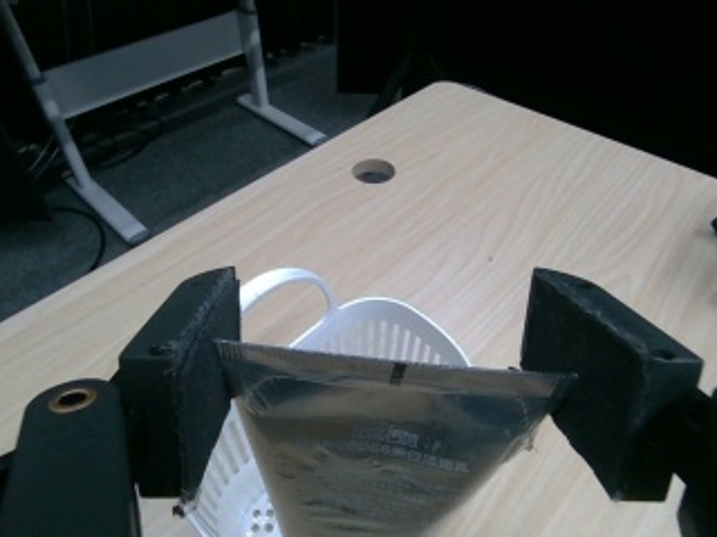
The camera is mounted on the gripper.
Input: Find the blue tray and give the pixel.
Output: no blue tray in this image
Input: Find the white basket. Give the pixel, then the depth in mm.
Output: x=393, y=336, 309 mm
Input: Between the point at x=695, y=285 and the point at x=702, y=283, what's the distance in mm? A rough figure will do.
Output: 7 mm
